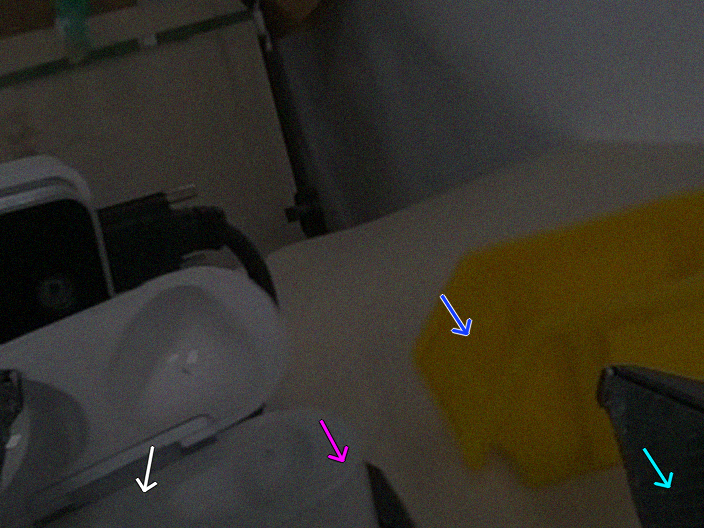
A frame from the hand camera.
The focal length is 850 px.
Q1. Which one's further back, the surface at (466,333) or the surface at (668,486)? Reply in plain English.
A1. Of the pair the surface at (466,333) and the surface at (668,486), the one farther out is the surface at (466,333).

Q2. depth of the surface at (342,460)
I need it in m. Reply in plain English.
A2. Measured from the camera, the surface at (342,460) is 0.103 m away.

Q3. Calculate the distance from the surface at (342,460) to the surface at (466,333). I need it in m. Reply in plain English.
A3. The actual distance between the surface at (342,460) and the surface at (466,333) is close to 0.366 m.

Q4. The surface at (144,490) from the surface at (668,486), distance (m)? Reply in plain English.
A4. The straight-line distance between the surface at (144,490) and the surface at (668,486) is 0.063 m.

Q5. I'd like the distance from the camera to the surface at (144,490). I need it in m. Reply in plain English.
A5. The depth of the surface at (144,490) is 0.108 m.

